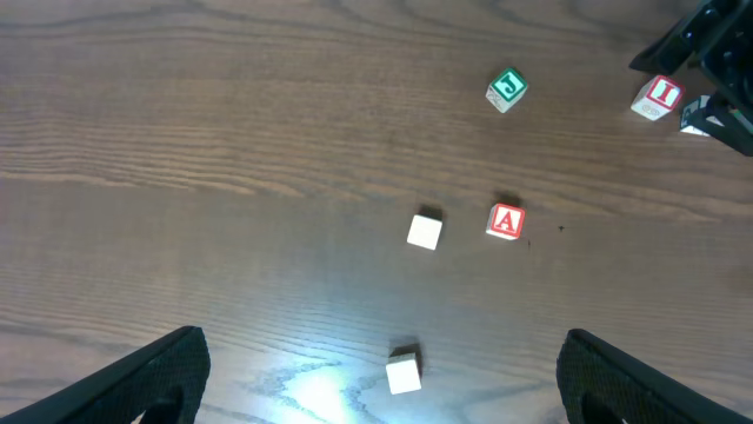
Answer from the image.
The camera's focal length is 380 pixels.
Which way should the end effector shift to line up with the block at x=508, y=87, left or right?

Right.

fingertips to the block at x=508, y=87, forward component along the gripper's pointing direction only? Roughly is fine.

0.36 m.

